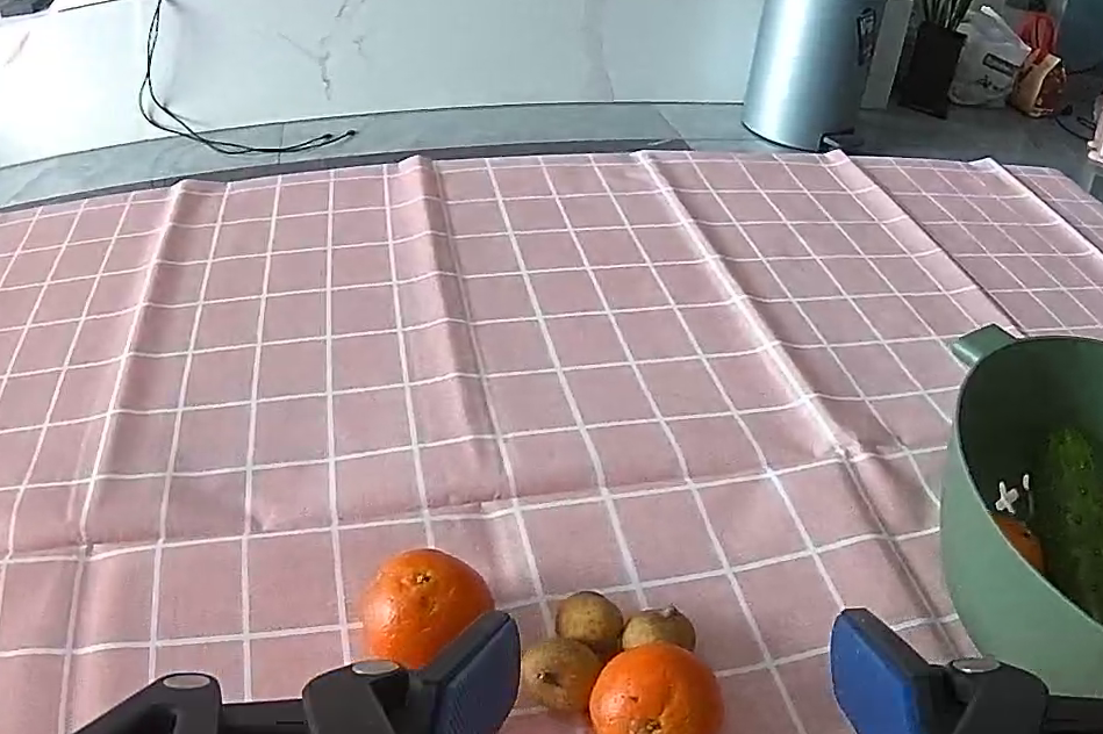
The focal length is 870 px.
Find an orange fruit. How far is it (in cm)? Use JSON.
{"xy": [653, 713], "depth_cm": 26.1}
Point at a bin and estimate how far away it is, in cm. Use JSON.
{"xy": [821, 21], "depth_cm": 157.1}
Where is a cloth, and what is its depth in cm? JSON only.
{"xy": [65, 457], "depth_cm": 33.8}
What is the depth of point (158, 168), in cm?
138.5
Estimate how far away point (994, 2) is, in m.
2.212
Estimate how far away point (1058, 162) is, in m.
2.015
